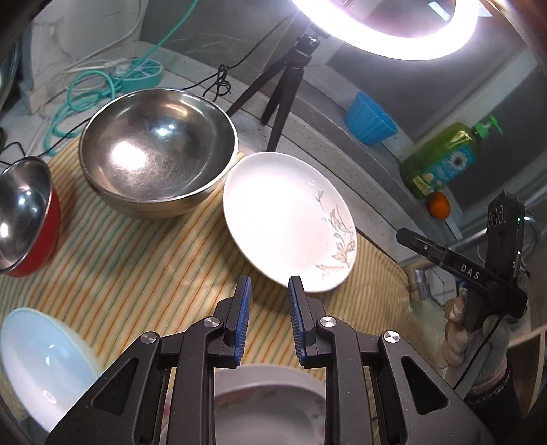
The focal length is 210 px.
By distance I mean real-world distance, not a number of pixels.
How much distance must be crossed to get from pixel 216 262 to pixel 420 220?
0.470 metres

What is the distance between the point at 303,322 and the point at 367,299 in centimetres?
23.9

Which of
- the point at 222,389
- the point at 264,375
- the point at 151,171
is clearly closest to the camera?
the point at 222,389

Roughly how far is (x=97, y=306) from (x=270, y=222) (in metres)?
0.207

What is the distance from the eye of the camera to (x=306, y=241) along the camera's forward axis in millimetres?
260

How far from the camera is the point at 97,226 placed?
0.501 ft

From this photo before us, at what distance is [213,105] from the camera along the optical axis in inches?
7.34

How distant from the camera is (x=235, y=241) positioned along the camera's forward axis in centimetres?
18.0

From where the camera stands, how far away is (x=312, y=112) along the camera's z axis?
1.138 ft

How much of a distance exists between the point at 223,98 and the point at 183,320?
1.328ft

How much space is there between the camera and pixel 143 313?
0.482 ft

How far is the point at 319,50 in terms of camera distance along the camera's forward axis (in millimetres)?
330

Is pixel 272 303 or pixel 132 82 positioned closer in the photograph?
pixel 272 303

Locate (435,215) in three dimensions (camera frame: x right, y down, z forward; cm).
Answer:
(41.7, -2.9, 40.8)

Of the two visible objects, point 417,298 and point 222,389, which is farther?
point 417,298

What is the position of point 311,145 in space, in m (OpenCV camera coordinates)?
(0.083, -0.160, 0.388)

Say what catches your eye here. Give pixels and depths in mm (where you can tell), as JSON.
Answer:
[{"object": "pale bowl", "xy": [41, 359]}, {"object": "red-sided steel bowl", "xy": [24, 219]}, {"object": "tripod", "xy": [287, 82], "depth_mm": 240}, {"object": "large steel bowl", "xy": [157, 168], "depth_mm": 184}]

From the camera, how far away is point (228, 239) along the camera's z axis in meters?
0.212
